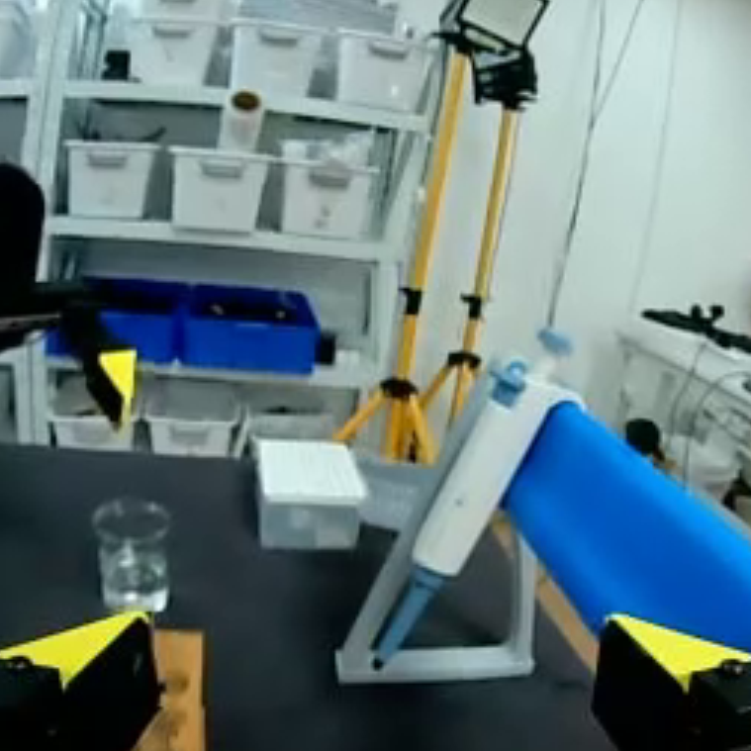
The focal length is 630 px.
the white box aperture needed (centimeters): 11.3
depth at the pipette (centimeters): 32.5
